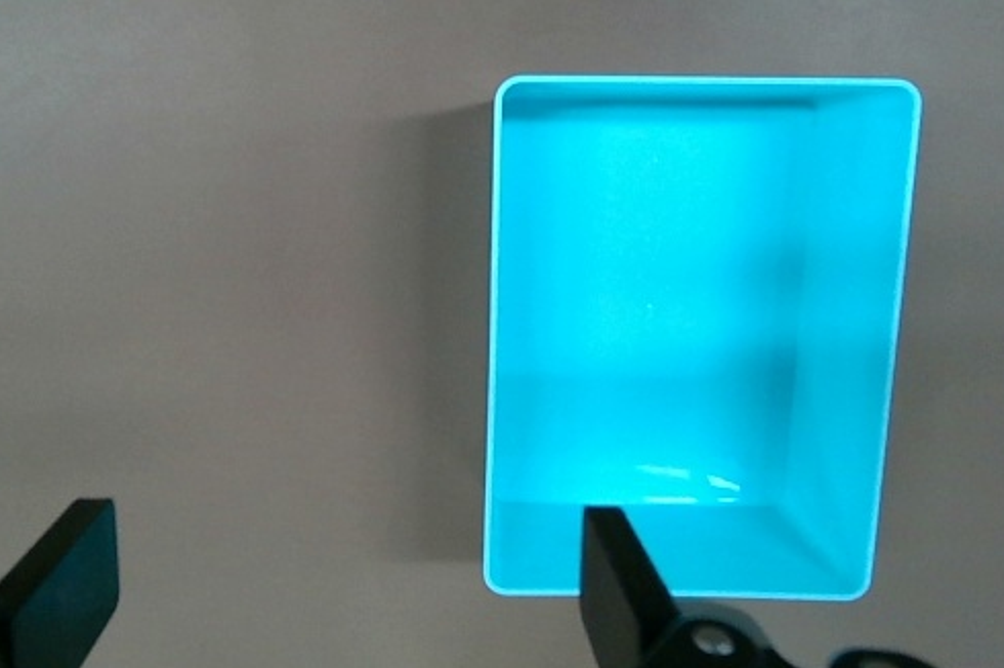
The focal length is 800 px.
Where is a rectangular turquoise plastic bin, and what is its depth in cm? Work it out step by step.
Position in the image: (701, 232)
Edges: (492, 332), (893, 341)
Span in pixels = √((893 - 492)² + (341 - 332)²) = 401 px
Actual span ≈ 25.0 cm
Depth = focal length · actual span / span in pixels = 800 · 25.0 / 401 = 49.9 cm
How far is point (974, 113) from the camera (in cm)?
53.9
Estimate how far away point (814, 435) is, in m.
0.537
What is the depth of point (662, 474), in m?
0.581
